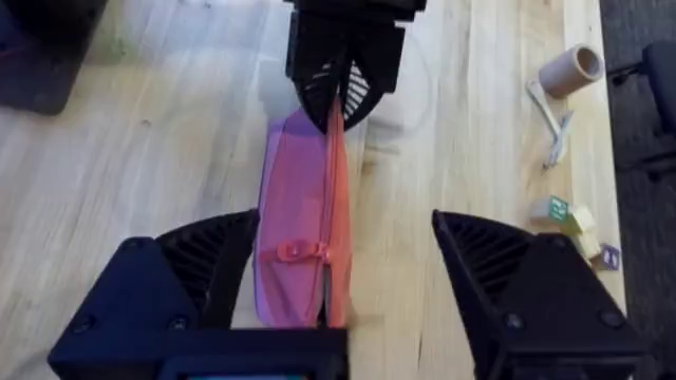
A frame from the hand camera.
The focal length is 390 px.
Question: What is the distance between the camera and the tape roll?
[A] 33.5cm [B] 53.6cm
Answer: B

Question: For the tape roll, is its width over 10cm?
[A] No [B] Yes
Answer: A

